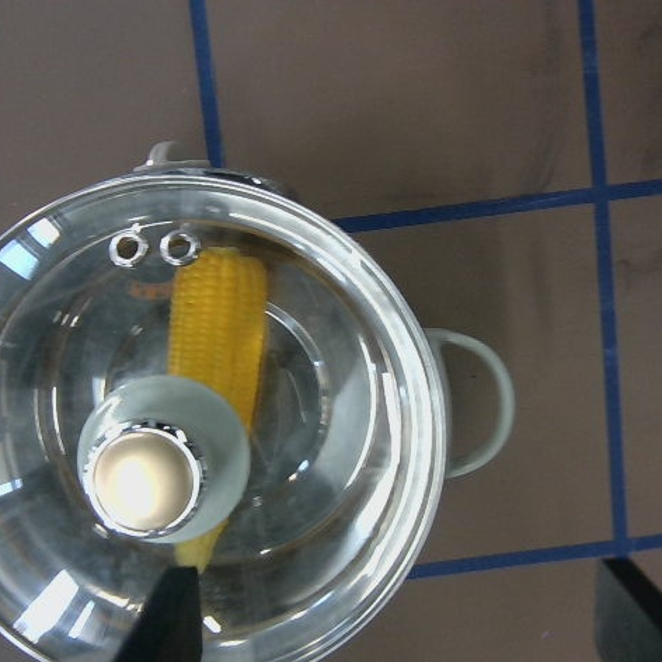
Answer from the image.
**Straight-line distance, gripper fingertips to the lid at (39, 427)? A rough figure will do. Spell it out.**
nine inches

